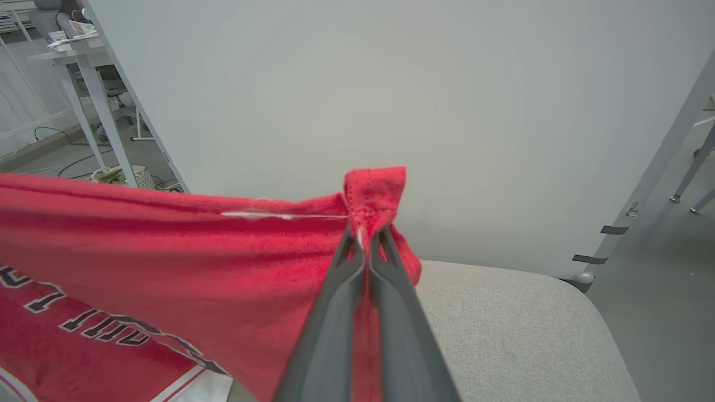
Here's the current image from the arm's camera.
Give me the range from the camera to point <333, 137>.
(A) 62.6 cm (B) 21.6 cm (C) 30.8 cm (D) 43.9 cm
A
How much distance separates the camera from point <176, 151>?
(A) 84.3 cm (B) 46.5 cm (C) 25.6 cm
A
Depth reading at point <386, 60>?
(A) 423.7 cm (B) 100.5 cm (C) 206.3 cm (D) 48.9 cm
D
Tell which is farther away: point <142, 14> or point <479, 27>.
(A) point <142, 14> (B) point <479, 27>
A
Depth reading at point <471, 129>?
(A) 103.4 cm (B) 51.7 cm
B
Give me the depth of point <85, 144>.
(A) 69.1 cm (B) 426.6 cm (C) 126.7 cm (D) 232.5 cm
D
What's the distance between point <142, 14> and point <176, 151>?
(A) 37.9 cm (B) 64.9 cm
A
Checking: how far is point <85, 144> from point <386, 60>?
(A) 586.9 cm (B) 161.1 cm (C) 307.5 cm
C
